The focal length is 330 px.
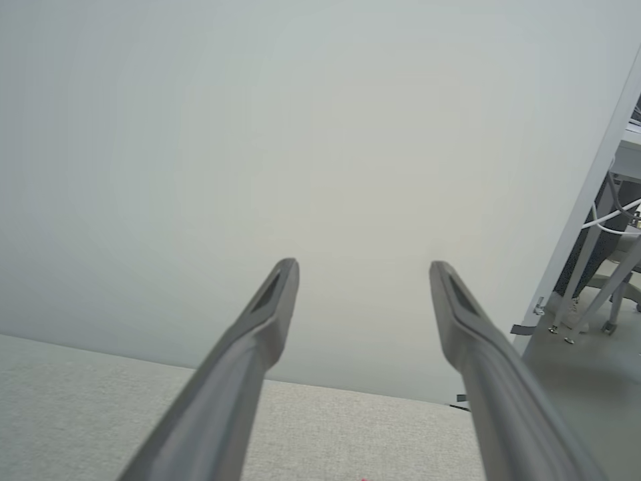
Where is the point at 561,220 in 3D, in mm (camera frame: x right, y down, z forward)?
(389, -33, 491)

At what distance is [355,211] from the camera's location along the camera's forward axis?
523 mm

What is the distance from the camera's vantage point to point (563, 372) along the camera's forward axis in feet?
3.68

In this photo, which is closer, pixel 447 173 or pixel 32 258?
pixel 447 173

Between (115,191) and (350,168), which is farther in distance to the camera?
(115,191)

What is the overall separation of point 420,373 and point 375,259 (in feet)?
0.85

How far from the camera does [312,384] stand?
0.65 meters

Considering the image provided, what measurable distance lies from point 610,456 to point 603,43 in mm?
1056

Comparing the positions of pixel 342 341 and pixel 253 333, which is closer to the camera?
pixel 253 333

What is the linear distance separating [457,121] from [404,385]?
1.626 ft

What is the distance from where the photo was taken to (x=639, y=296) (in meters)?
1.43

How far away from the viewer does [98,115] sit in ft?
1.69

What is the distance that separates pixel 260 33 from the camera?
17.61 inches

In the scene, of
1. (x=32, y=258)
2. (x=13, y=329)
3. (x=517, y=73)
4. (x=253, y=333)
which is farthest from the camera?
(x=13, y=329)

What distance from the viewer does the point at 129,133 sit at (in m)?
0.52

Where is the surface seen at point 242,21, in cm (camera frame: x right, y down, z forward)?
(-10.6, -29.4, 44.5)

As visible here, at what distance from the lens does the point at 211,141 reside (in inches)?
20.03

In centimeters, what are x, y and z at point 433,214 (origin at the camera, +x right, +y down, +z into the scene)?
(18.1, -4.1, 51.2)

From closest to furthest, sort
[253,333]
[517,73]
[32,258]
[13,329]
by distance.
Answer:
[253,333] < [517,73] < [32,258] < [13,329]

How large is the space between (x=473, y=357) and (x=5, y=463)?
377 mm

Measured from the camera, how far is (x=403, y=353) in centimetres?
61.2

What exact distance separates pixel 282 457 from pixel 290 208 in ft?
1.11

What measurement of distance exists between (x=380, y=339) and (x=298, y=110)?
0.42 metres
